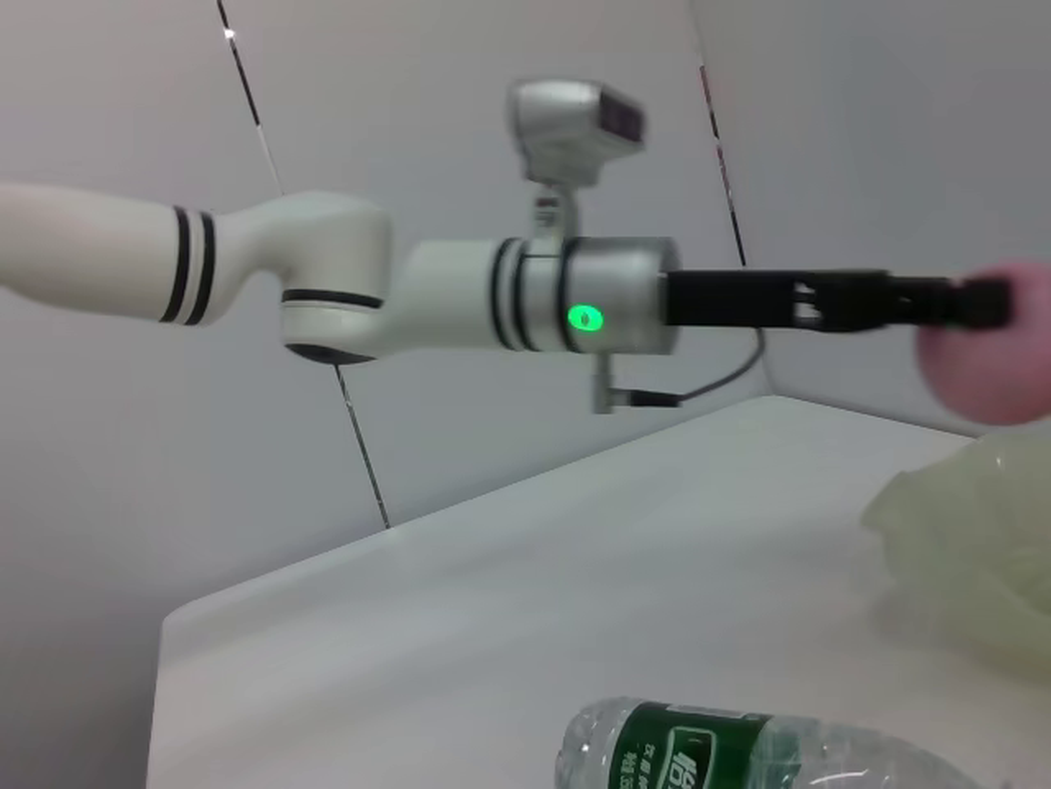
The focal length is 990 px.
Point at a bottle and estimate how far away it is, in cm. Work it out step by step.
Position in the image: (738, 755)
Edge pixels: (562, 742), (912, 742)
Apparent size = 912 − 562 = 350 px
Physical size ≈ 12.8 cm
Distance = focal length × physical size ÷ apparent size = 990 × 12.8 ÷ 350 = 36.2 cm
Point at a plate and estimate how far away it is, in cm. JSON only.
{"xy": [969, 536], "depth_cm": 52.6}
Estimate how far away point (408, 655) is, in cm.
63.3
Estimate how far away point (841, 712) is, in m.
0.455
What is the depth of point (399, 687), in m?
0.592
